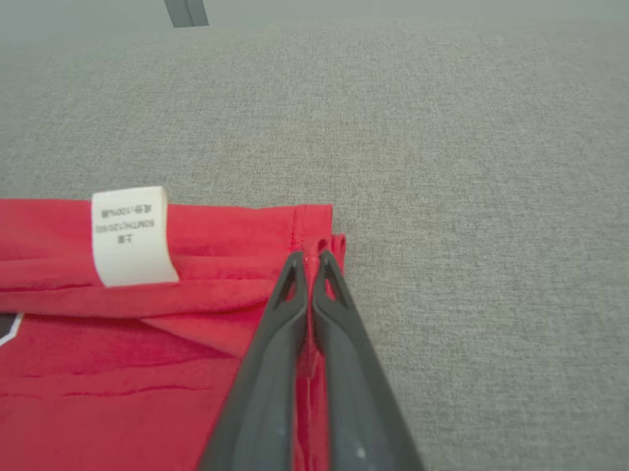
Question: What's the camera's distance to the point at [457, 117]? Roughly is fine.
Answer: 20 cm

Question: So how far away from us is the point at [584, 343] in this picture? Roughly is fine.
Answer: 13 cm

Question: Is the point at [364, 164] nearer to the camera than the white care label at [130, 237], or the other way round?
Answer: the white care label at [130, 237]

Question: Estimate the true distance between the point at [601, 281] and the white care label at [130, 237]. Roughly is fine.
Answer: 19 cm

